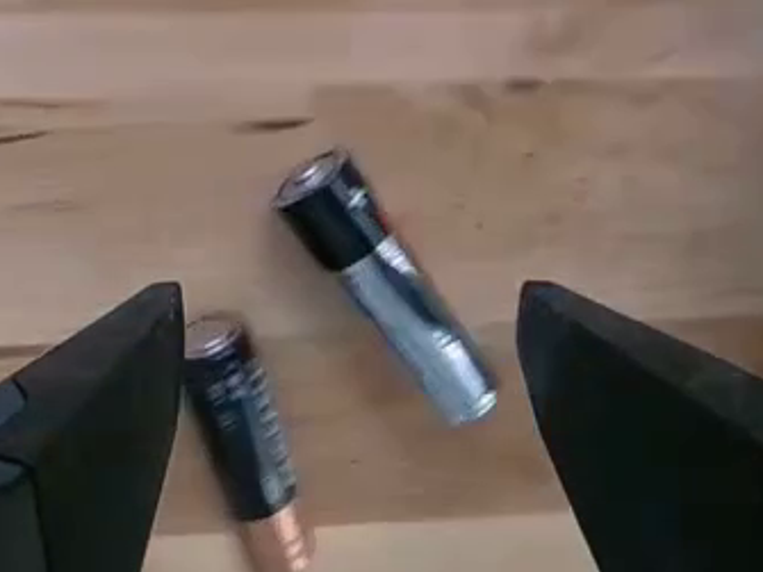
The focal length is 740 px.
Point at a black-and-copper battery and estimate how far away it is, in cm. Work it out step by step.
Location: (224, 377)
Edges: (211, 457), (284, 433)
Size in the image = sqrt((284 - 211)^2 + (457 - 433)^2) = 77 px
True size ≈ 1.4 cm
Depth = focal length * true size / size in the image = 740 * 1.4 / 77 = 13.5 cm
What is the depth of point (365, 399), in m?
0.140
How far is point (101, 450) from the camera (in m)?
0.071
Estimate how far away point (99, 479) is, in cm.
7.1
